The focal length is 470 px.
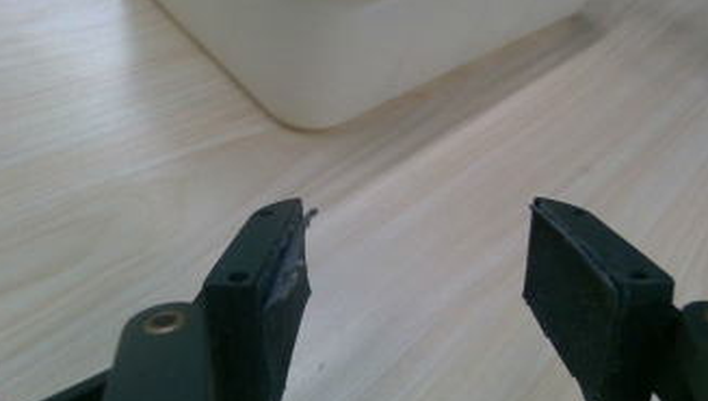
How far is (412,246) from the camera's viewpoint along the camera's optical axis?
195mm

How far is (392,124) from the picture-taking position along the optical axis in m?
0.238

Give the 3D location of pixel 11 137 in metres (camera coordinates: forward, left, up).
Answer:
(0.192, 0.137, 0.025)

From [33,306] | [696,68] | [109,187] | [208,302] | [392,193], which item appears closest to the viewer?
[208,302]

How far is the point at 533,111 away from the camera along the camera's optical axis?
26.7cm

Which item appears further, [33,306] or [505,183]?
[505,183]

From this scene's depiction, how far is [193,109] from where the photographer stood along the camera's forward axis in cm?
21.9

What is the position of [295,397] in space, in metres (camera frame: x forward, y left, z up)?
(0.152, 0.019, -0.064)

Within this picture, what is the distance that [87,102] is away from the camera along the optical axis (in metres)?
0.210

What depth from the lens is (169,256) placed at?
0.570ft

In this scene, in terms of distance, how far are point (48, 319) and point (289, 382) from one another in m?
0.080

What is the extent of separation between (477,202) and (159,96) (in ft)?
0.508

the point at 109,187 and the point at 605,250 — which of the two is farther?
the point at 109,187

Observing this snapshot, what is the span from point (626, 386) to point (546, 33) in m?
0.307

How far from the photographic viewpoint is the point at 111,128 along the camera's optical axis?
8.03 inches

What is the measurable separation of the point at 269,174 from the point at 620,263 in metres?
0.155

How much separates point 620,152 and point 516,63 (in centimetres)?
8.4

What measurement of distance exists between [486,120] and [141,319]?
219 millimetres

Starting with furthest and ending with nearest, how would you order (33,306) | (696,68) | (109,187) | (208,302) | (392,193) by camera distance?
1. (696,68)
2. (392,193)
3. (109,187)
4. (33,306)
5. (208,302)

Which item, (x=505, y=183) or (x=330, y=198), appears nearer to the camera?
(x=330, y=198)

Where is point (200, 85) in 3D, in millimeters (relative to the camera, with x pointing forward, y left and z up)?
(230, 74, 55)

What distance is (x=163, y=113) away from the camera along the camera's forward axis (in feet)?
0.704

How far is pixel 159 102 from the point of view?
8.57 inches
